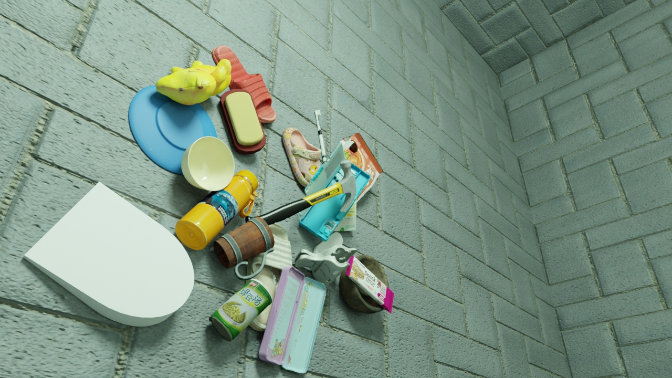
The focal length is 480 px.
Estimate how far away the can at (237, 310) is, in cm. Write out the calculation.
Opposite edges: (217, 331), (264, 287)
Actual size parallel to the image plane ≈ 13.3 cm
Apparent size = √((264 − 217)² + (331 − 287)²) = 64 px
Distance from the camera = focal length × actual size / apparent size = 480 × 13.3 / 64 = 99.8 cm
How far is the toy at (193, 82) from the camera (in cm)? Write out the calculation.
Opposite edges: (156, 90), (231, 68)
Actual size parallel to the image plane ≈ 18.2 cm
Apparent size = √((231 − 156)² + (90 − 68)²) = 78 px
Distance from the camera = focal length × actual size / apparent size = 480 × 18.2 / 78 = 112.0 cm
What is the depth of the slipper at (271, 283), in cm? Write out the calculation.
Opposite edges: (288, 236), (249, 326)
Actual size parallel to the image plane ≈ 22.8 cm
Apparent size = √((288 − 249)² + (326 − 236)²) = 98 px
Distance from the camera = focal length × actual size / apparent size = 480 × 22.8 / 98 = 111.7 cm
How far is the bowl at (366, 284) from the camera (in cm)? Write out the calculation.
Opposite edges: (365, 254), (365, 313)
Actual size parallel to the image plane ≈ 16.3 cm
Apparent size = 313 − 254 = 59 px
Distance from the camera = focal length × actual size / apparent size = 480 × 16.3 / 59 = 132.6 cm
